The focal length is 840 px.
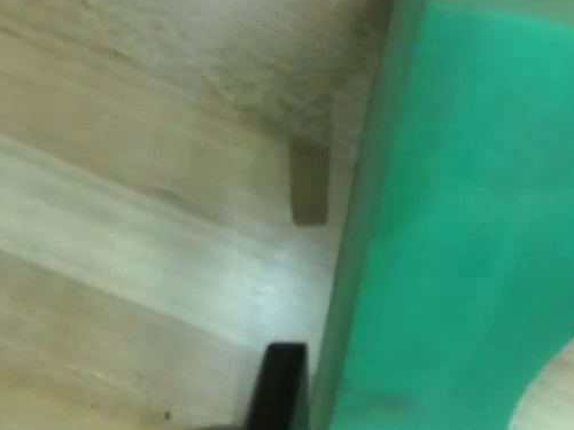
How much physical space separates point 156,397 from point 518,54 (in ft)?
0.413

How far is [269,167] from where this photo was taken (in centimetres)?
18.0

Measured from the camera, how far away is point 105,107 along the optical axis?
177 millimetres

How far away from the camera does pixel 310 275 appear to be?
0.624 ft

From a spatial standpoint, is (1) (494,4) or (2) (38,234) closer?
(1) (494,4)

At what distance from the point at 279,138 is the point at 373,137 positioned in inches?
1.17

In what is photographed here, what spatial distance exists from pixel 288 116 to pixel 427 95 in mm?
53

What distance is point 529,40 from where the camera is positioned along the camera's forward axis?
0.123m

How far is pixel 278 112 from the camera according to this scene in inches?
6.89

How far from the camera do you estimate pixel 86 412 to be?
8.23 inches

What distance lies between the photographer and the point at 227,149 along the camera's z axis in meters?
0.179

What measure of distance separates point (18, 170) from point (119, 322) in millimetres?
41

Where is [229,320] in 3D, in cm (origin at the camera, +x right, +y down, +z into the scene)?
(-1.3, 2.5, 19.6)

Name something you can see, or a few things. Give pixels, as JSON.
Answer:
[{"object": "green foam block", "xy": [498, 206]}]

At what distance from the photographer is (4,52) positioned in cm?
17.3

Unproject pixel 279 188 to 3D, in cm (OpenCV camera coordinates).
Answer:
(-0.1, -0.5, 18.2)

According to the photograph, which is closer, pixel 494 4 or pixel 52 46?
pixel 494 4
